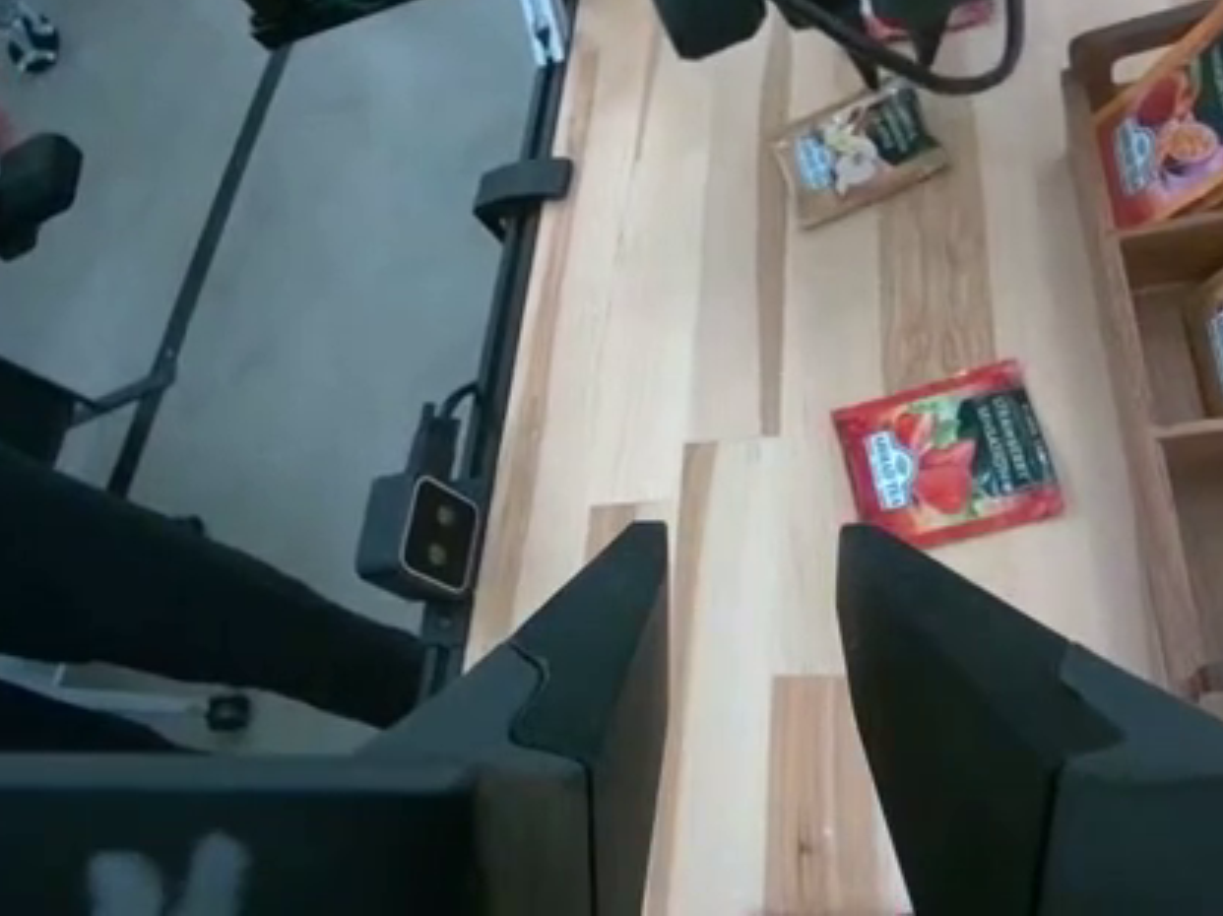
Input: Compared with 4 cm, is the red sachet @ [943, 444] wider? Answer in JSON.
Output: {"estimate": true}
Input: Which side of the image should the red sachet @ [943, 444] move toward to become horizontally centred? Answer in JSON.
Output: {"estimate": "left"}
